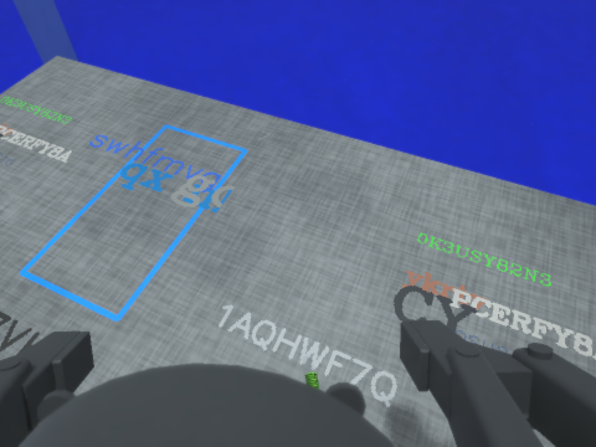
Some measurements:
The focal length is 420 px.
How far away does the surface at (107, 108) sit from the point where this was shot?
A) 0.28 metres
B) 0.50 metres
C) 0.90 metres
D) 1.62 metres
A)
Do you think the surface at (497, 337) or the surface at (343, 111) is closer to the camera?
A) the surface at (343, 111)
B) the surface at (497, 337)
B)
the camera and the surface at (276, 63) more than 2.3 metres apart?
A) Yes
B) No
B)
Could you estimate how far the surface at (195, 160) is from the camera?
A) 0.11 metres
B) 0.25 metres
B)
